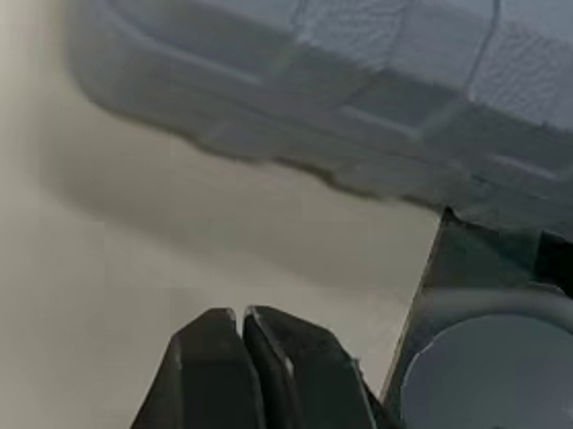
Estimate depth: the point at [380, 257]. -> Approximately 6 in
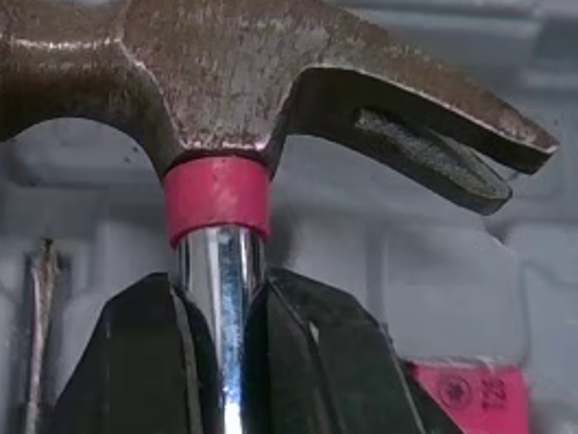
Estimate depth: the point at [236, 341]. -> Approximately 4 in
